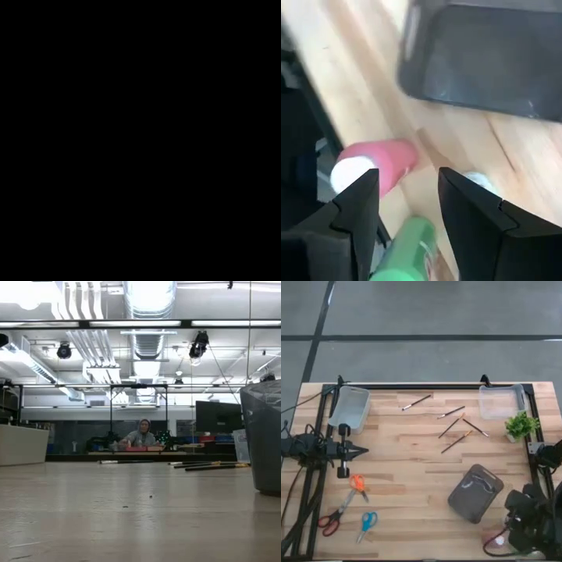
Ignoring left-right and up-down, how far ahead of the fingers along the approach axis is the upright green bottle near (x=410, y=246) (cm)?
Around 10.0 cm forward.
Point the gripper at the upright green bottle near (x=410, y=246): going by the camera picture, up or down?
Down, in its own frame.
